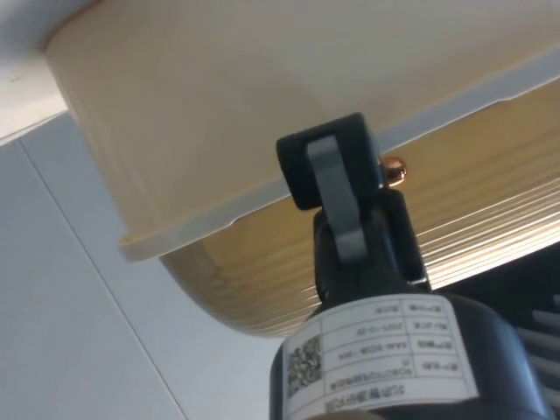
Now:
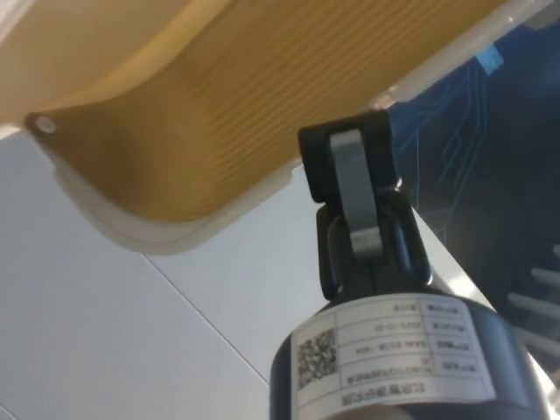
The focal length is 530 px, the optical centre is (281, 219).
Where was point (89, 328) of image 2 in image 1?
[48, 369]
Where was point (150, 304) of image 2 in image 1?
[112, 355]
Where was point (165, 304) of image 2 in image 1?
[127, 358]
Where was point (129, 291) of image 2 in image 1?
[95, 339]
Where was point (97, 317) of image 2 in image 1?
[59, 359]
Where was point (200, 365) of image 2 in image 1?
out of view
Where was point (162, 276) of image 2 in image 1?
[131, 330]
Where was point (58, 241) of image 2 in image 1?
[40, 277]
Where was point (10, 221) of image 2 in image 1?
out of view
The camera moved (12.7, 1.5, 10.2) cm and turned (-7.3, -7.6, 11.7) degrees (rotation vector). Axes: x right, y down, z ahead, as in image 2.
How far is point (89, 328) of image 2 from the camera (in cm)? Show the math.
Match in image 1: (48, 369)
Lens distortion: small
Without the rotation = (48, 369) rotated by (7.3, 7.6, -11.7) degrees = (159, 327)
Disparity in x = 159 − 89 = 70 px
Pixels from centre = 159 − 281 = -122 px
Depth = (focal length × move right − pixels from centre × move ahead) / disparity = (530 × 12.7 − (-122) × 10.2) / 70 = (6731 − (-1244.4)) / 70 = 7975.4 / 70 = 113.9 cm
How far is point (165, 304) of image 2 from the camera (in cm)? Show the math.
Match in image 1: (127, 358)
Lens distortion: small
Without the rotation = (127, 358) rotated by (7.3, 7.6, -11.7) degrees = (226, 305)
Disparity in x = 226 − 165 = 61 px
Pixels from centre = 226 − 281 = -55 px
Depth = (focal length × move right − pixels from centre × move ahead) / disparity = (530 × 12.7 − (-55) × 10.2) / 61 = (6731 − (-561)) / 61 = 7292 / 61 = 119.5 cm
